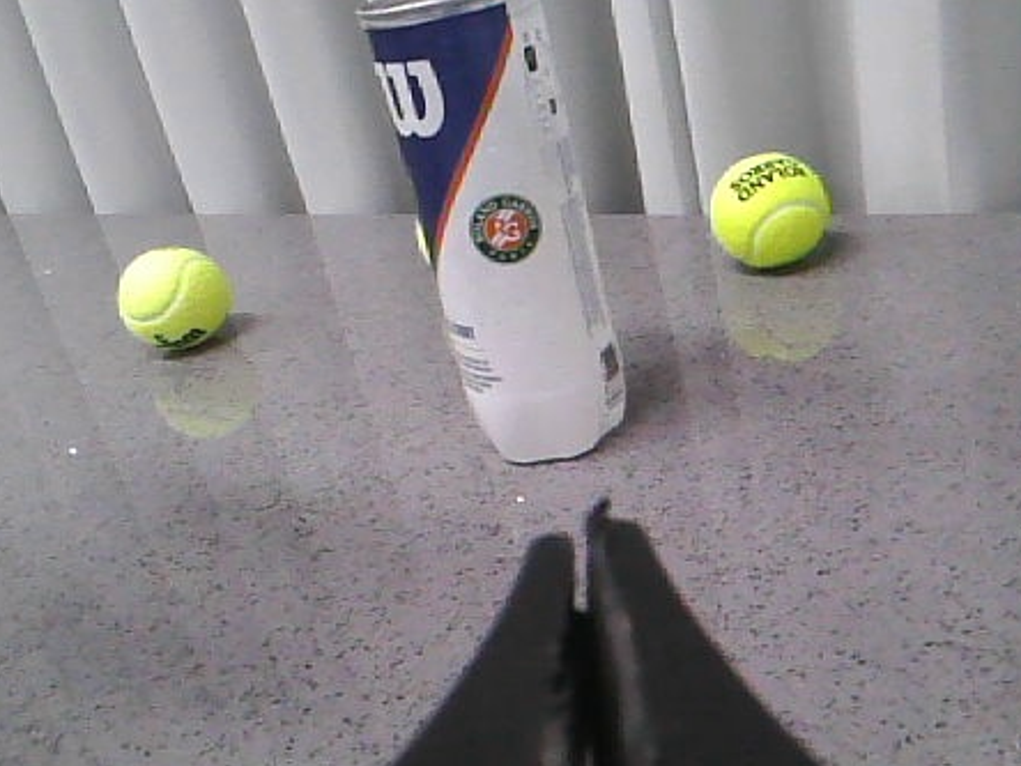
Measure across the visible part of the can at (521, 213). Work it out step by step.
Physical size ≈ 6.9 cm
Opposite edges: (424, 241), (586, 196)
Size in pixels = √((586 − 424)² + (241 − 196)²) = 168 px
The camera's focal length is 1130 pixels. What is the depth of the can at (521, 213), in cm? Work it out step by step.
Depth = focal length × physical size ÷ size in pixels = 1130 × 6.9 ÷ 168 = 46.4 cm
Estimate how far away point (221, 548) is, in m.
0.496
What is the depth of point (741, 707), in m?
0.080
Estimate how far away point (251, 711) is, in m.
0.392
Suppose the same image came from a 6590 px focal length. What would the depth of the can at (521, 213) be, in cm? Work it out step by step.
Depth = focal length × physical size ÷ size in pixels = 6590 × 6.9 ÷ 168 = 270.7 cm
